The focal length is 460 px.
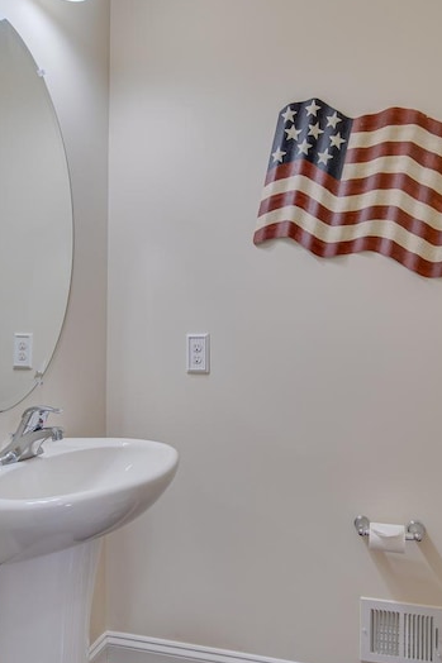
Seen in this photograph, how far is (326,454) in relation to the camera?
137 centimetres

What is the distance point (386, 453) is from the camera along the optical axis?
131cm

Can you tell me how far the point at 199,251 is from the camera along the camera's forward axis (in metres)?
1.54

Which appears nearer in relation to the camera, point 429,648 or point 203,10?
point 429,648

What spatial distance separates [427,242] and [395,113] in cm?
39

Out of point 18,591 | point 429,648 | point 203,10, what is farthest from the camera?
point 203,10

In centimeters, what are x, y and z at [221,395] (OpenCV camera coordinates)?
(1, 21, 151)

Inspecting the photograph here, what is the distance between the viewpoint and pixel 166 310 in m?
1.58

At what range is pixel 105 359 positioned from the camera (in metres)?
1.66

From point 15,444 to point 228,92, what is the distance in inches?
47.8

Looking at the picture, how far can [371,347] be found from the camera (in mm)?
1344

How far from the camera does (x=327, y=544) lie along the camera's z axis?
136 centimetres

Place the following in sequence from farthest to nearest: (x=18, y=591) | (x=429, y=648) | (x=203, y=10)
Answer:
(x=203, y=10) > (x=429, y=648) > (x=18, y=591)

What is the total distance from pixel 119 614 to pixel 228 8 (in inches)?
80.8

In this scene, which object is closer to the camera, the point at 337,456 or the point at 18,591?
the point at 18,591

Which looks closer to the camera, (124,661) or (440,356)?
(440,356)

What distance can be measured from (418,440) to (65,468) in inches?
38.5

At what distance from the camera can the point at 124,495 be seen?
93cm

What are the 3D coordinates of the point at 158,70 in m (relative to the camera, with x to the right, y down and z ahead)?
(-0.19, -0.87, 1.62)

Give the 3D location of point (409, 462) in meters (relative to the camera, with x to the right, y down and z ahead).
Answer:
(0.56, 0.39, 1.29)

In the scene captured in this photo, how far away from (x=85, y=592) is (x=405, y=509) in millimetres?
881

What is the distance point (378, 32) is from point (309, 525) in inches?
59.2

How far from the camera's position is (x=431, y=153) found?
1282mm
